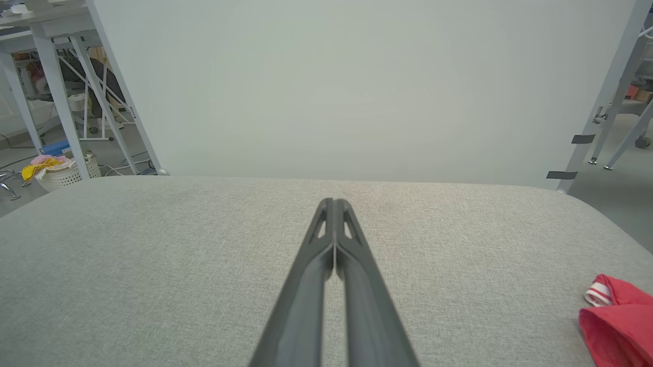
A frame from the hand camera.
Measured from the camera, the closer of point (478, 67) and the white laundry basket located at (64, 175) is point (478, 67).
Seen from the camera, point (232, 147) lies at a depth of 0.742 m.
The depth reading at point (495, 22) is 0.466 m.
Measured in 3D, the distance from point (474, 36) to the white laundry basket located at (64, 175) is 1.777 m.
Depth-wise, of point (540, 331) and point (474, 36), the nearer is point (540, 331).
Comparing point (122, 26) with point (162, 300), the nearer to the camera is point (162, 300).
